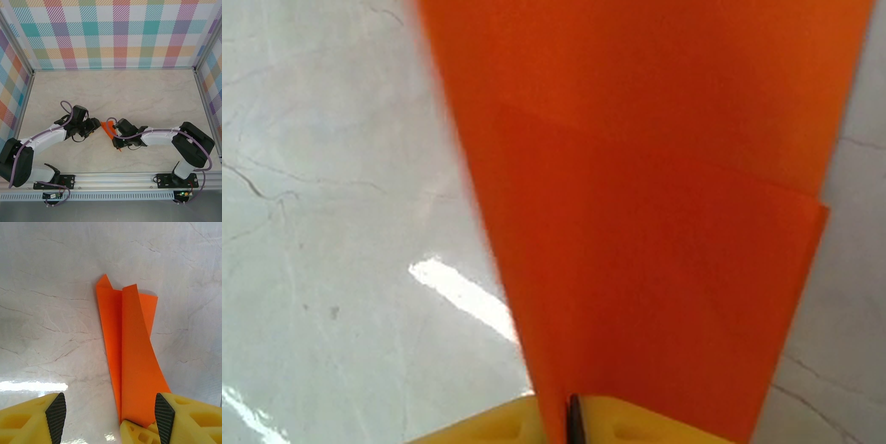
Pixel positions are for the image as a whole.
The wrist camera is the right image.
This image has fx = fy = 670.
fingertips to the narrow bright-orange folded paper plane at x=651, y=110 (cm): 4.6
